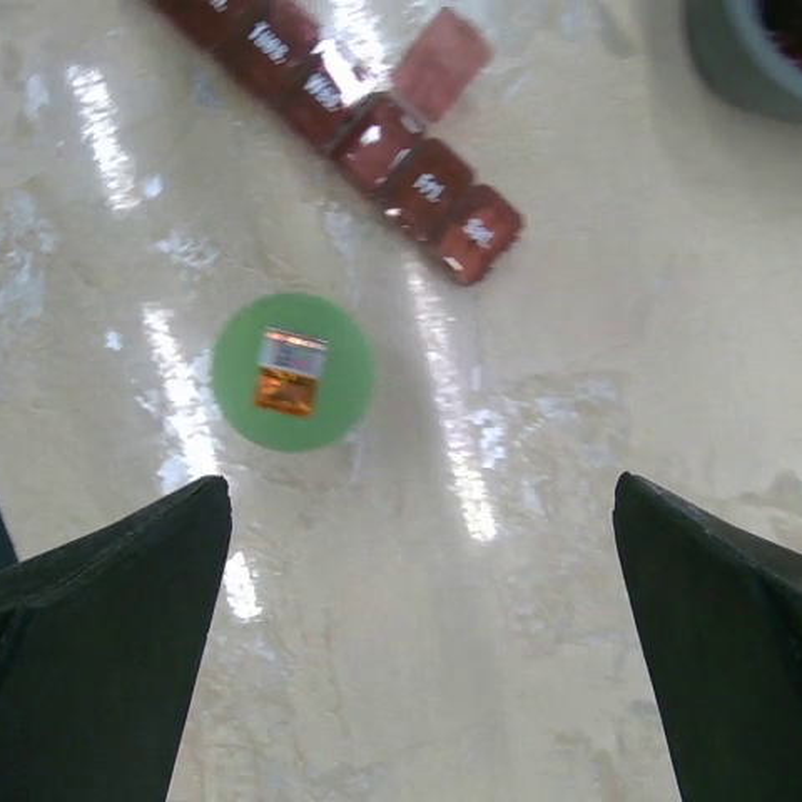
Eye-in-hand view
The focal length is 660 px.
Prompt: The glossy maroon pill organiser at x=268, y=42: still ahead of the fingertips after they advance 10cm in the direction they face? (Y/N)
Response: Y.

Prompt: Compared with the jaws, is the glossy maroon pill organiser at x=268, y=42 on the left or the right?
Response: Left.

